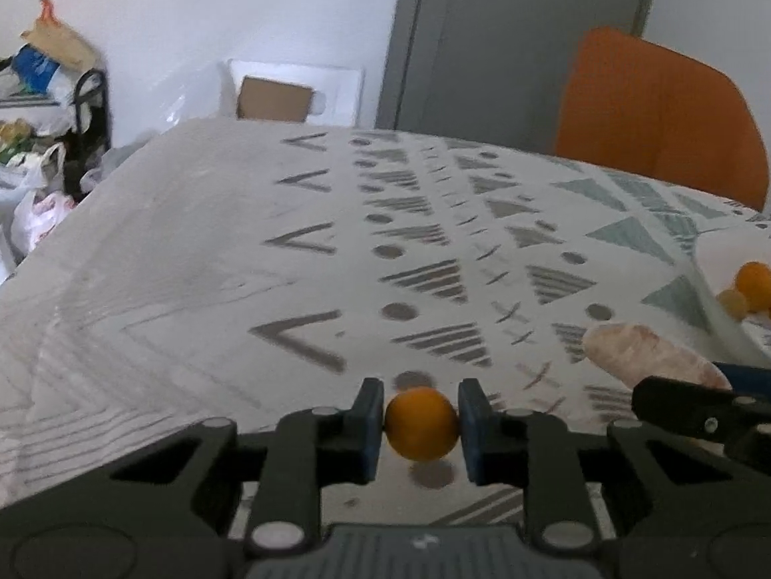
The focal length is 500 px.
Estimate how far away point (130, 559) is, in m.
0.05
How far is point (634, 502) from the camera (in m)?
0.07
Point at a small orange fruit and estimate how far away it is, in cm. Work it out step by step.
Position in the image: (419, 418)
Endpoints: (389, 440), (453, 409)
Apparent span = √((453 - 389)² + (440 - 409)²) = 71 px
Actual span ≈ 2.0 cm
Distance = focal length × actual span / apparent span = 500 × 2.0 / 71 = 14.1 cm
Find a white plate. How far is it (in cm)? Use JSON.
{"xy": [752, 350], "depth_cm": 23.6}
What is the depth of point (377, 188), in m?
0.37
